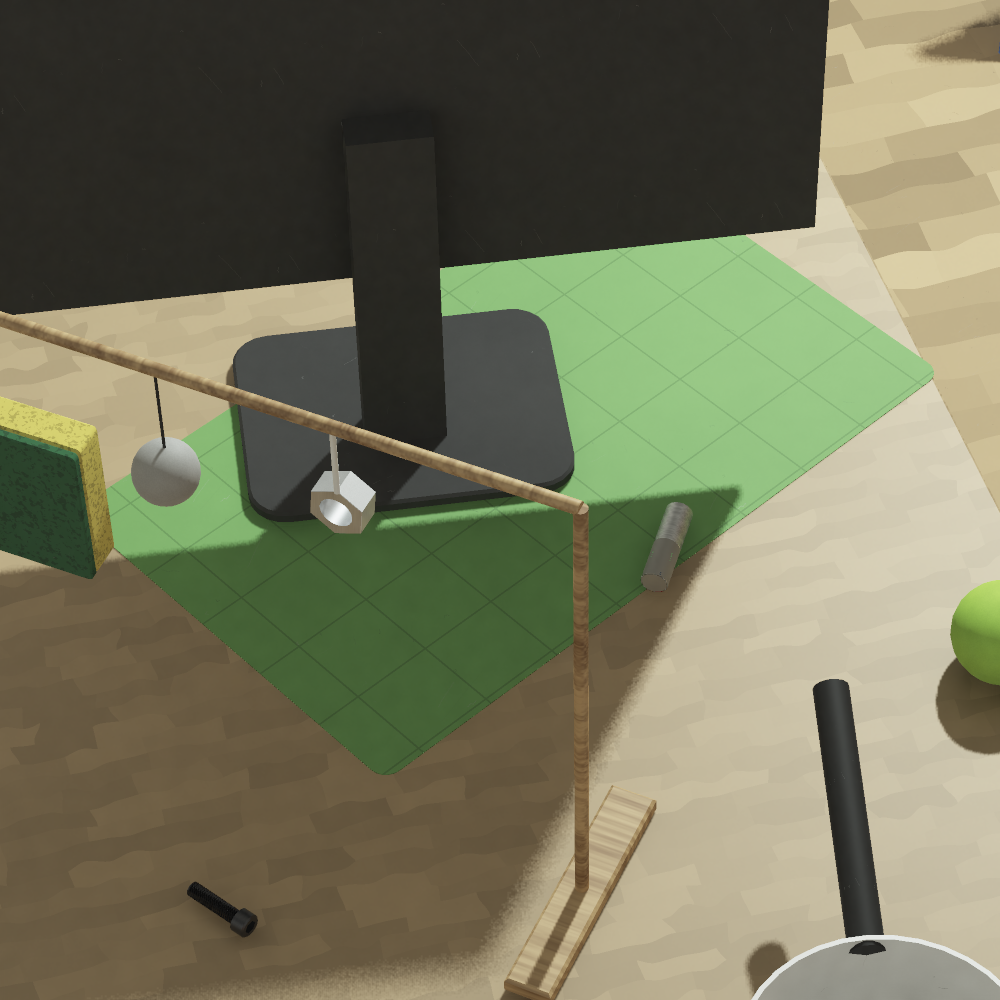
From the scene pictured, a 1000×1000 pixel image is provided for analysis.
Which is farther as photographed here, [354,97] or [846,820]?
[354,97]

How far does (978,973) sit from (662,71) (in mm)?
601

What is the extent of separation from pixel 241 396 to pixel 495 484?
15.4cm

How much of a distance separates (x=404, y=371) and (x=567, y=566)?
0.17m

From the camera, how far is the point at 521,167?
227.8cm

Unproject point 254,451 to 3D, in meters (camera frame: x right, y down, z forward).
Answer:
(-0.165, -0.033, 2.407)

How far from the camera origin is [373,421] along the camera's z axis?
2393mm

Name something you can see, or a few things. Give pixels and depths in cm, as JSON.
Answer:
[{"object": "bolt", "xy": [224, 910], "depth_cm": 215.3}, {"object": "nut", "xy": [344, 504], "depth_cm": 199.2}]

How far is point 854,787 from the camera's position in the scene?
6.826ft

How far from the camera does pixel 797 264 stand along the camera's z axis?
2.53 metres

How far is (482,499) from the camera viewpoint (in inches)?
93.83

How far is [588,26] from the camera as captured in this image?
219.9 centimetres

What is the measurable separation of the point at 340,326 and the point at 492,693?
34.9 cm

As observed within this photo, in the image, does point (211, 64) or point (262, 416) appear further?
point (262, 416)

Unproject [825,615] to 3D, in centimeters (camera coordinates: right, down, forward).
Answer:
(21.0, 7.5, 231.4)

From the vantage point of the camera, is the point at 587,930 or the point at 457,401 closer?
the point at 587,930

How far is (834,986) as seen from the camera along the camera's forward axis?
205.5cm

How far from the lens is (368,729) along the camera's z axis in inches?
88.87
